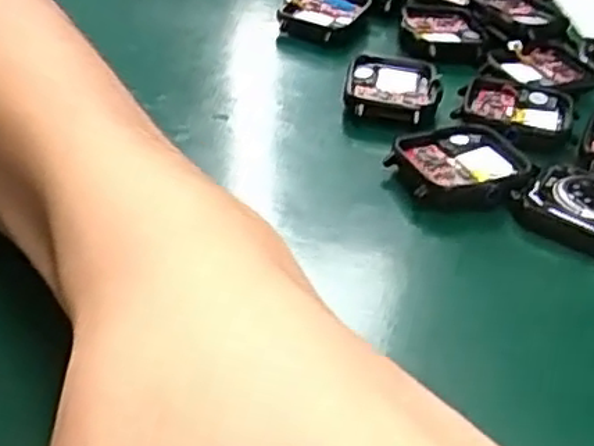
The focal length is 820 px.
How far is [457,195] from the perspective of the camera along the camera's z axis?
0.902 ft

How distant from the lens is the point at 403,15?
0.384 meters

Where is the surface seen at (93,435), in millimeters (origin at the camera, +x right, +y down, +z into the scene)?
(-31, 32, 129)

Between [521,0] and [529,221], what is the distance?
6.67 inches

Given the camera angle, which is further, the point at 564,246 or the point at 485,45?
the point at 485,45

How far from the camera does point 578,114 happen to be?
0.329 meters

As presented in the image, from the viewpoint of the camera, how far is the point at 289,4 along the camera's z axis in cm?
39.1

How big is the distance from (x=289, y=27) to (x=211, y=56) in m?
0.044

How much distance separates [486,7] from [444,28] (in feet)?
0.078

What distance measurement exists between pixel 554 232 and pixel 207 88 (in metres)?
0.152

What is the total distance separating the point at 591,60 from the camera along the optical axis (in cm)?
36.5

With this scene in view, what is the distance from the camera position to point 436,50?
364mm

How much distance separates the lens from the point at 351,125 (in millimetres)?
322

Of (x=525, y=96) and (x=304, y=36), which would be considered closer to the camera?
(x=525, y=96)

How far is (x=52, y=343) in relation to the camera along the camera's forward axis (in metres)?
0.222

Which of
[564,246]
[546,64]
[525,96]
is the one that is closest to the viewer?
[564,246]

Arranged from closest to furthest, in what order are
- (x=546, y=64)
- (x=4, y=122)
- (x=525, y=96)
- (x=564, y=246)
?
(x=4, y=122), (x=564, y=246), (x=525, y=96), (x=546, y=64)

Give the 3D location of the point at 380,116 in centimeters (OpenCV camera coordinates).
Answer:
(3.3, -4.2, 31.8)

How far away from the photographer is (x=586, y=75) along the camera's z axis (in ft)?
1.165

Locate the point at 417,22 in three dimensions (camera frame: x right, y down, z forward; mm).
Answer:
(57, -95, 386)

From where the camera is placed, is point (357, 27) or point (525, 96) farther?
point (357, 27)
